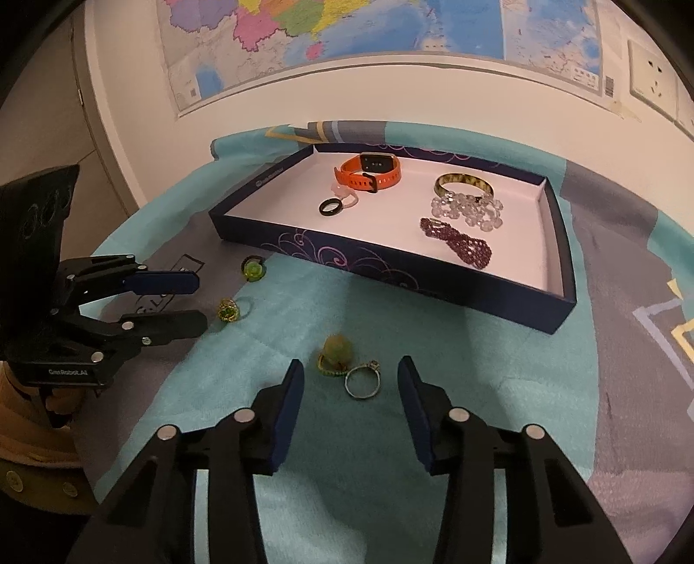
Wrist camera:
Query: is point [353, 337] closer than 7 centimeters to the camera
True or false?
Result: false
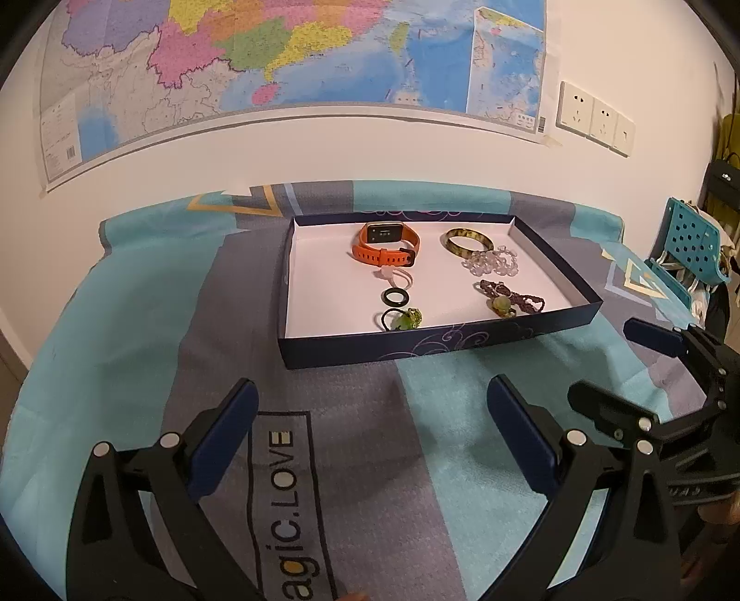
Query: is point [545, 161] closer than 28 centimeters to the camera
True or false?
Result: false
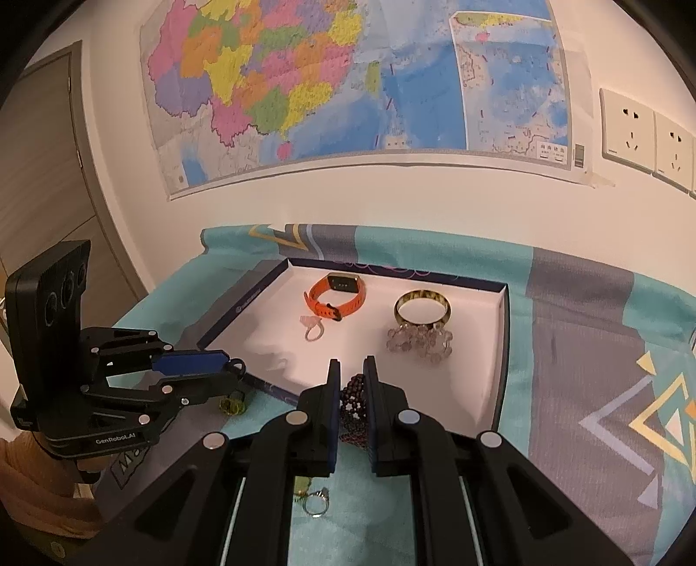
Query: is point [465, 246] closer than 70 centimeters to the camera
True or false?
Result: true
